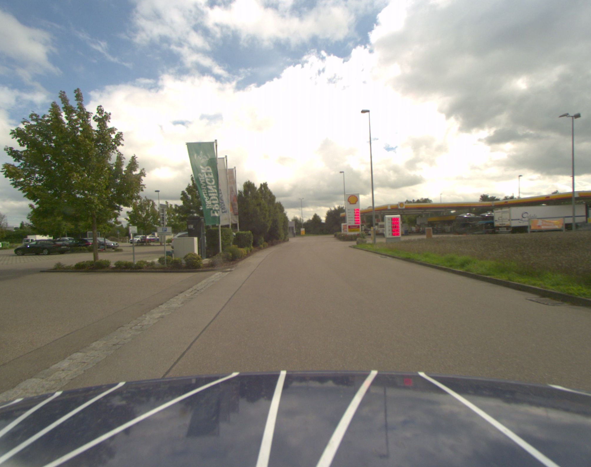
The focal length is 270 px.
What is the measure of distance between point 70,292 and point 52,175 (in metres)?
7.10

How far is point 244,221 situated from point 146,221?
27143mm

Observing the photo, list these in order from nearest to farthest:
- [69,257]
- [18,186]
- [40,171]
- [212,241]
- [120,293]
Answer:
1. [120,293]
2. [18,186]
3. [40,171]
4. [212,241]
5. [69,257]

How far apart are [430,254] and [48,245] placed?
30.9 metres

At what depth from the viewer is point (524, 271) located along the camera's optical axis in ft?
25.3

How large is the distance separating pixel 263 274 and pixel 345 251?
36.6ft

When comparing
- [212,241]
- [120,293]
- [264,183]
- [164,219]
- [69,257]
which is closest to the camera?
[120,293]

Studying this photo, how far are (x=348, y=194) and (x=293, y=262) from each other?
2919 cm

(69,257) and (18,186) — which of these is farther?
(69,257)

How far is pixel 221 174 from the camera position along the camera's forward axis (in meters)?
17.5

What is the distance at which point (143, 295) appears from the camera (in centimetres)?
731

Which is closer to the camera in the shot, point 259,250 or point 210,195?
point 210,195

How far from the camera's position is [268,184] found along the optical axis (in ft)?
101

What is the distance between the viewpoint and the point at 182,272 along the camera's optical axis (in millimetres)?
11045

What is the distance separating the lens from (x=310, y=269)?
11.6 m

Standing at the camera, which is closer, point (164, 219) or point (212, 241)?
point (212, 241)

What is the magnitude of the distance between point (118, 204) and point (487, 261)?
16221mm

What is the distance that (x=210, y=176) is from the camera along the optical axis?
1433 cm

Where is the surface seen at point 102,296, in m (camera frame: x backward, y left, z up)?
(-7.28, 5.43, -1.78)

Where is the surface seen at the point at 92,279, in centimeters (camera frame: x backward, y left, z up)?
(-1024, 804, -181)

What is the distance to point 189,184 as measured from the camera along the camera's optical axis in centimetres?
2234

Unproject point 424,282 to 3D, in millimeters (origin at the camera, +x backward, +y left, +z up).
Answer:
(-8715, -4063, -1541)

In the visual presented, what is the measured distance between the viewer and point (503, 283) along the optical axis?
743 centimetres
